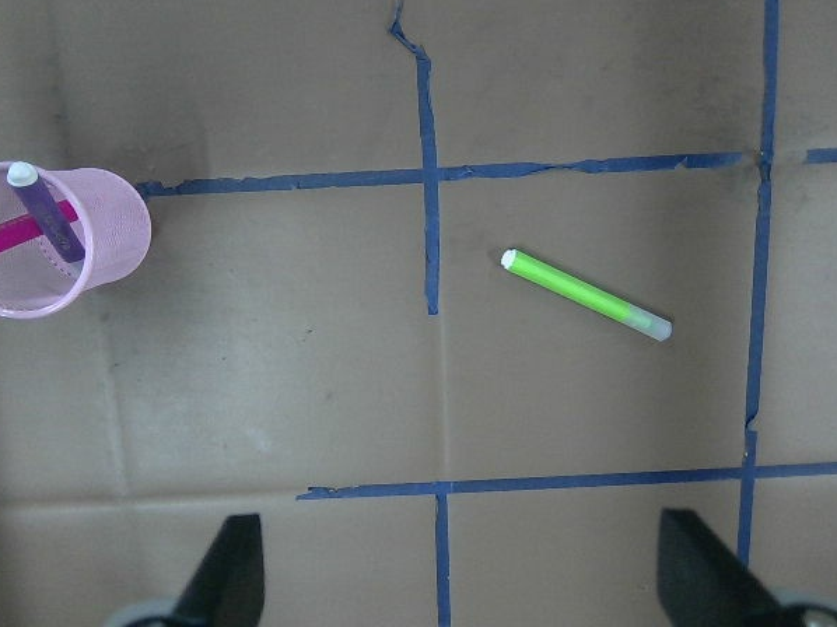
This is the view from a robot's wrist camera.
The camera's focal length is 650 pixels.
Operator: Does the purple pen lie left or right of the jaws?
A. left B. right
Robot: A.
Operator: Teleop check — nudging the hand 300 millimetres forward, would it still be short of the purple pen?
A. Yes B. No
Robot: B.
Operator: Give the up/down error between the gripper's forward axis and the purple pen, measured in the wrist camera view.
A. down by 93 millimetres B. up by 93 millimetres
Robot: B.
